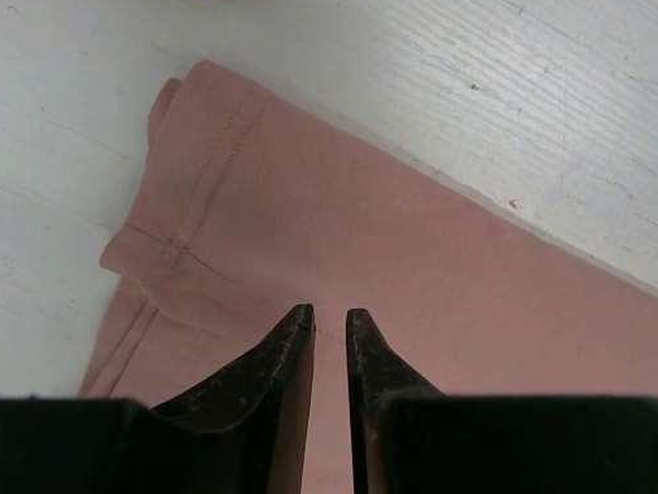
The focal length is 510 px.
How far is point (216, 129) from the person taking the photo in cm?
18.7

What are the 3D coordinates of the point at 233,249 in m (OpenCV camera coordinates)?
(-0.038, 0.001, 0.208)

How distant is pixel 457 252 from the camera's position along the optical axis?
203 millimetres

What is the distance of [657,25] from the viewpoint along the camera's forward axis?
172 millimetres

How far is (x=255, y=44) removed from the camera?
0.184 metres

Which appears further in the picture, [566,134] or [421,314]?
[421,314]

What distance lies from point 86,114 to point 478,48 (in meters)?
0.147

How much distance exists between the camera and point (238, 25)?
18.2 centimetres

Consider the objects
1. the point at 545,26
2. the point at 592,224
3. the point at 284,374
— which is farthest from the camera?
the point at 592,224

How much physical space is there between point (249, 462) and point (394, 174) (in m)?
0.147

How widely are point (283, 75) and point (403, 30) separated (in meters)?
0.046

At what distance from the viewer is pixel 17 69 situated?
192 millimetres

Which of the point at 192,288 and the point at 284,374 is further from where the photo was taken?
the point at 192,288

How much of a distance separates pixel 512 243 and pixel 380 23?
3.81 inches

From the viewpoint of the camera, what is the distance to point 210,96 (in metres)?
0.183

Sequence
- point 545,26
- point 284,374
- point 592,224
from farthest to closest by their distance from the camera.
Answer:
point 592,224 → point 545,26 → point 284,374

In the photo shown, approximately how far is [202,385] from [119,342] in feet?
0.520

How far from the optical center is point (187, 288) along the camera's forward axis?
0.214m

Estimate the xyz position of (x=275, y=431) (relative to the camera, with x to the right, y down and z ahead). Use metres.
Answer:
(-0.009, 0.030, 0.082)

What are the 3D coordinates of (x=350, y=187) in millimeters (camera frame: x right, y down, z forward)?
(8, -23, 198)

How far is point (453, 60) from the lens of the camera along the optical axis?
0.593 ft

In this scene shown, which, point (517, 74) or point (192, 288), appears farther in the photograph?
point (192, 288)
